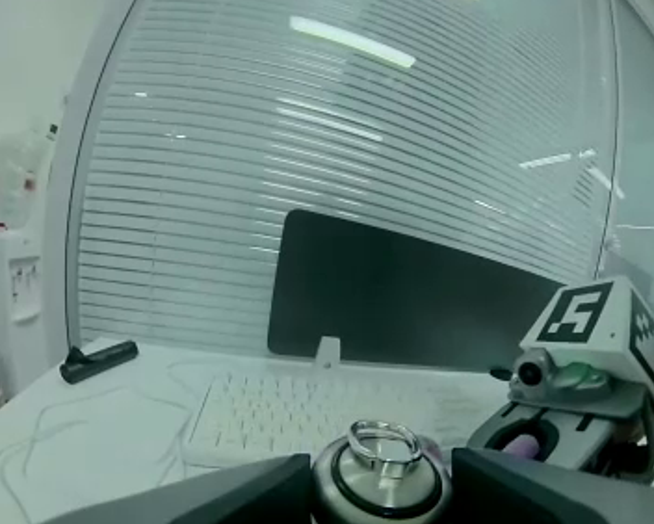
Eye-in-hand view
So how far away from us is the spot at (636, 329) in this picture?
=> The spot at (636, 329) has a depth from the camera of 0.101 meters.
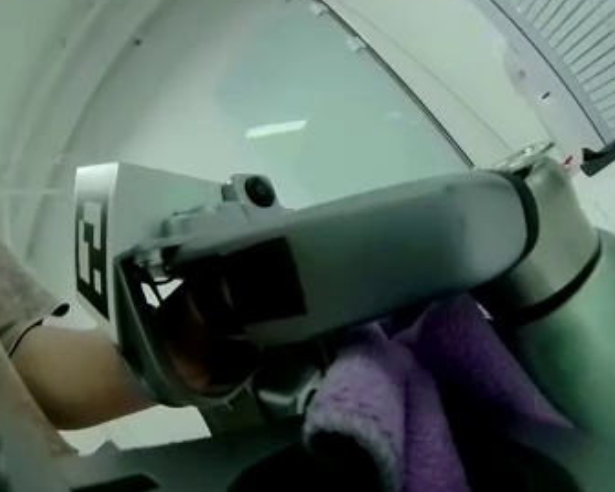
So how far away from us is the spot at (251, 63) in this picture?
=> The spot at (251, 63) has a depth from the camera of 1.686 meters.
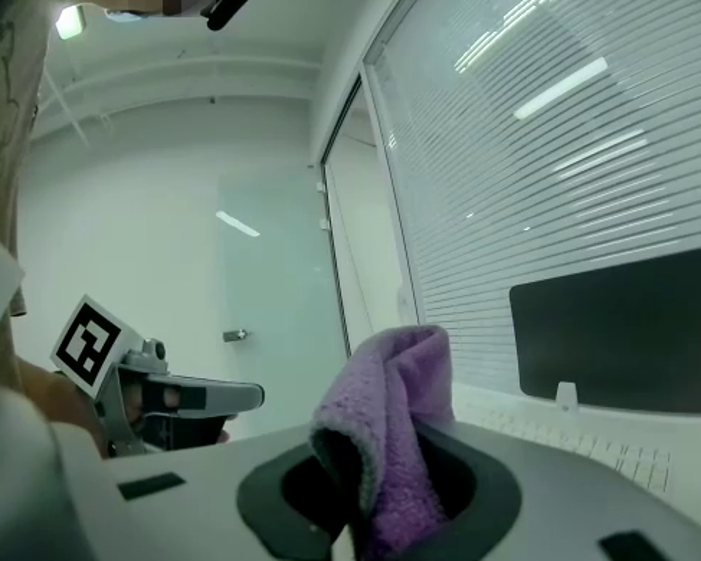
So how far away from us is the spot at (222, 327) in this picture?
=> The spot at (222, 327) has a depth from the camera of 1.519 meters.
